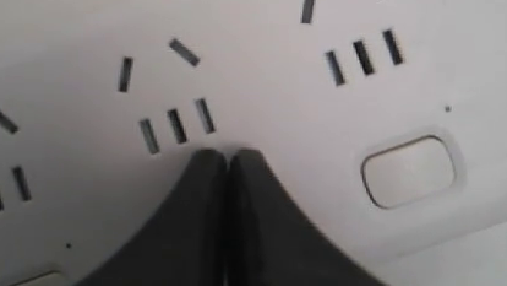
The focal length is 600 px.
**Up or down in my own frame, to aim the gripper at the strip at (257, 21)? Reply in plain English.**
For pointing at the strip at (257, 21), the required vertical shift in the gripper's frame is up.

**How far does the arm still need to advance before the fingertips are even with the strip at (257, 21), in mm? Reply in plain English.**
The forward offset of the strip at (257, 21) from the gripper's fingertips along the tool axis is 21 millimeters.

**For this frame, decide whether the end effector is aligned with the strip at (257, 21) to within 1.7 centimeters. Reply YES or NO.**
NO

